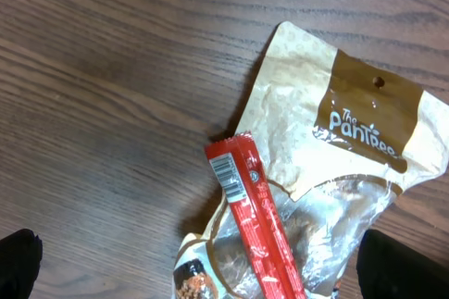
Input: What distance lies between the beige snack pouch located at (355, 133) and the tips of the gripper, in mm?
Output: Roughly 149 mm
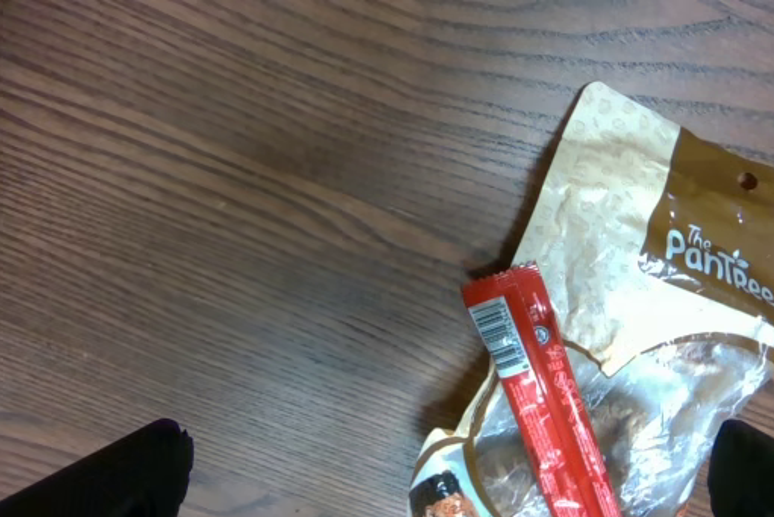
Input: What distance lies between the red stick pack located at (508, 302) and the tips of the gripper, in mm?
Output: Roughly 112 mm
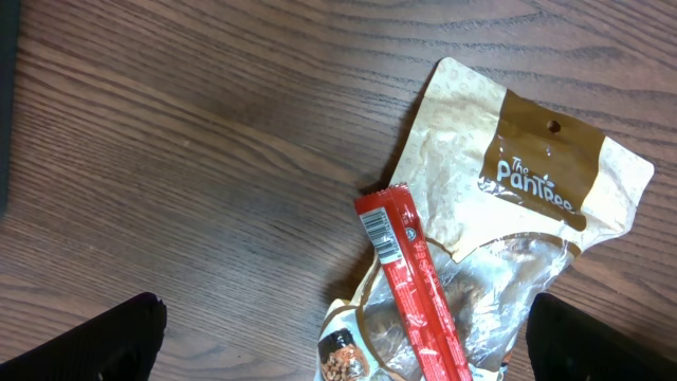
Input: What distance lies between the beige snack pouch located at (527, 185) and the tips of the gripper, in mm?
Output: Roughly 150 mm
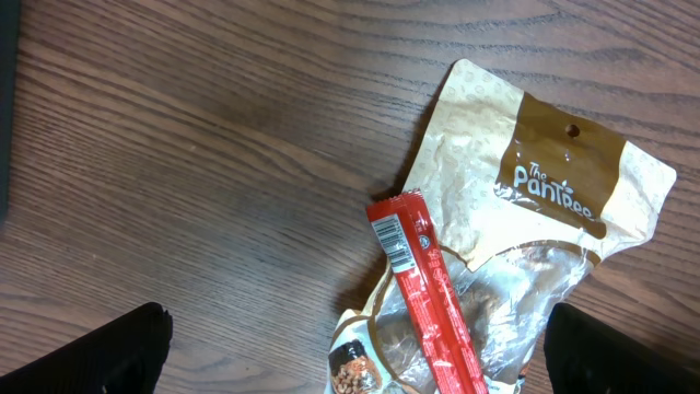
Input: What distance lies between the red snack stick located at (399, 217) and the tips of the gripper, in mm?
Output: Roughly 112 mm
